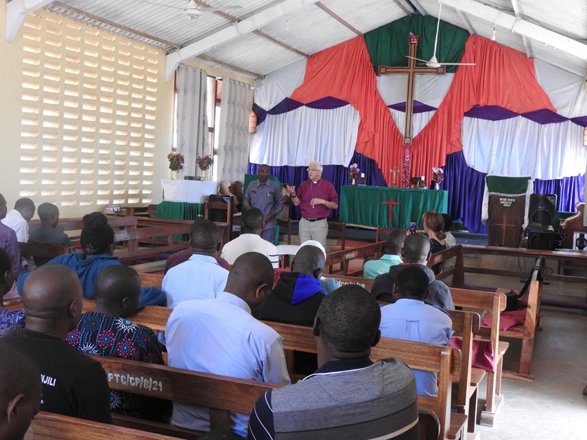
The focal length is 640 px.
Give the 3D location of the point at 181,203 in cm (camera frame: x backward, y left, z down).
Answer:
(-949, 165, -24)

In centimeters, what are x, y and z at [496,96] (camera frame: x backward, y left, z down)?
(-1169, -368, -224)

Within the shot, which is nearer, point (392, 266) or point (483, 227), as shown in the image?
point (392, 266)

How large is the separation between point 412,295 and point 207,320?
113 cm

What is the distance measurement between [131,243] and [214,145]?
6946 mm

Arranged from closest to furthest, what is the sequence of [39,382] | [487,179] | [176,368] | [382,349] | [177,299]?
[39,382]
[176,368]
[382,349]
[177,299]
[487,179]

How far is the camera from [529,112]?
11.4m

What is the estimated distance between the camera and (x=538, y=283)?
193 inches

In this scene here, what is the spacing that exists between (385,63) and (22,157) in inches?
281

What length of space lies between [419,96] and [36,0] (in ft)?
23.8

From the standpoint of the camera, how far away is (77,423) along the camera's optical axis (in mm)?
1474

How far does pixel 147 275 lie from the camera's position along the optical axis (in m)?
3.85

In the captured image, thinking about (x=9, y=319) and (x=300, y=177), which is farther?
(x=300, y=177)

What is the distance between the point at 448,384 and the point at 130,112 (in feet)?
28.6

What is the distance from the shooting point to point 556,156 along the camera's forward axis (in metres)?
11.3

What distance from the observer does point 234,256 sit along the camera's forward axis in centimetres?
479

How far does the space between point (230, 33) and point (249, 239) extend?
629cm

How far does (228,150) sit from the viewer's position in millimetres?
12641

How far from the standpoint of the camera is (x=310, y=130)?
1310 centimetres

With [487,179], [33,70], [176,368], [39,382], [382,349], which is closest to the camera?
[39,382]

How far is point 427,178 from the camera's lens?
40.3 ft

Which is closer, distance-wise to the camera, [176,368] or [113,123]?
[176,368]

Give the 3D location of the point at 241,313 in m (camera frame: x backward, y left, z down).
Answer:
(-2.10, 0.17, 0.31)
